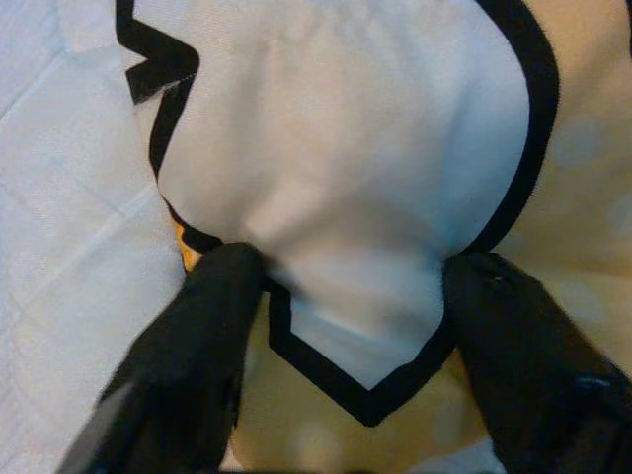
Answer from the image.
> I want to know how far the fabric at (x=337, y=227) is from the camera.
8 centimeters
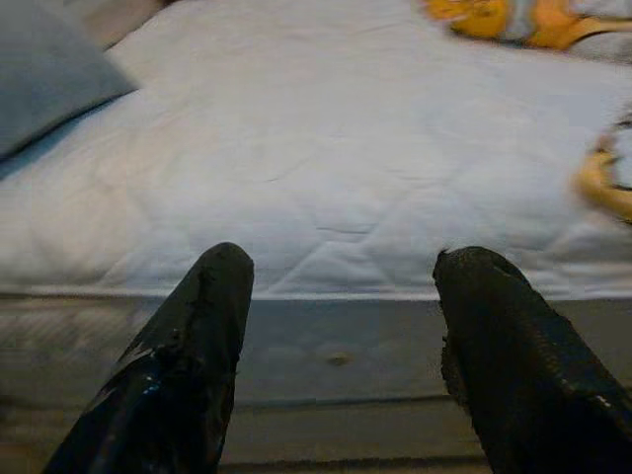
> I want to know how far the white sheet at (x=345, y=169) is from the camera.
46 centimeters
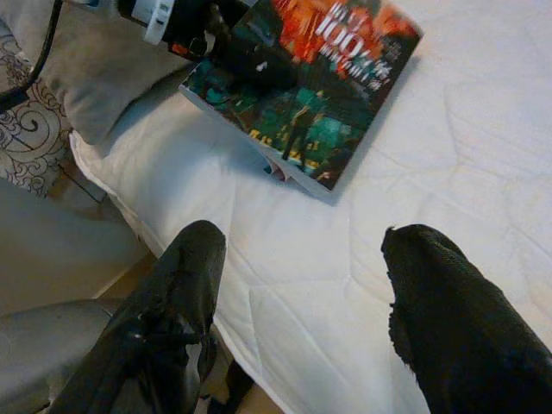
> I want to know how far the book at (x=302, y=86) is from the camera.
27 centimeters
